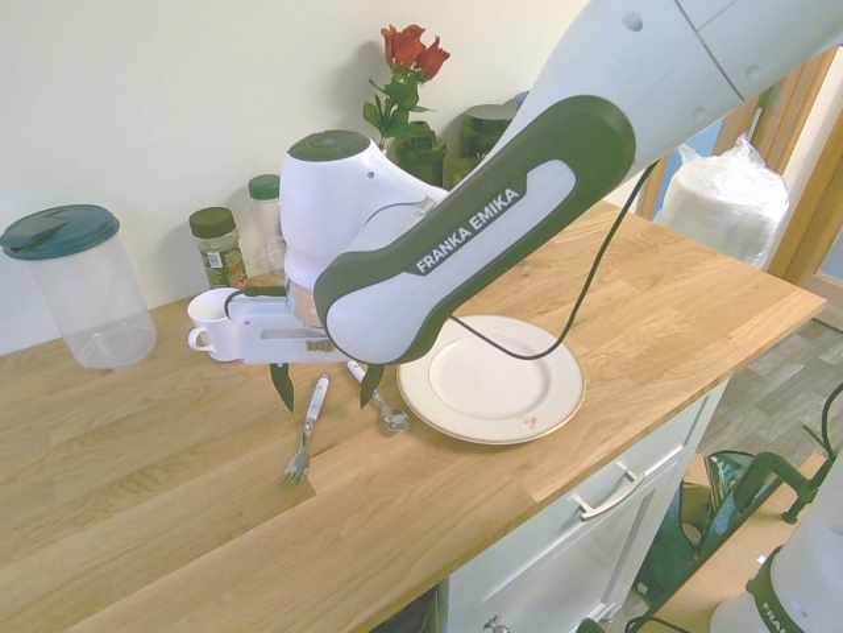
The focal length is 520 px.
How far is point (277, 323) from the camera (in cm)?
53.8
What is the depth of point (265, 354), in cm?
56.5
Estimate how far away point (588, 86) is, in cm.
28.6
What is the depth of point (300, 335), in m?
0.557
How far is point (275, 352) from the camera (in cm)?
56.6
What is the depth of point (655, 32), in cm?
27.5
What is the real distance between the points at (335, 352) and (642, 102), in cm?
39.6
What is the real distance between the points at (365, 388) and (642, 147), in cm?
43.2
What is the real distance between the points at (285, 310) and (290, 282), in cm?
4.7
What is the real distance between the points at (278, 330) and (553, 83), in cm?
36.8
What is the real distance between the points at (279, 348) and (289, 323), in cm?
3.8
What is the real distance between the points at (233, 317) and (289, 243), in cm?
12.6
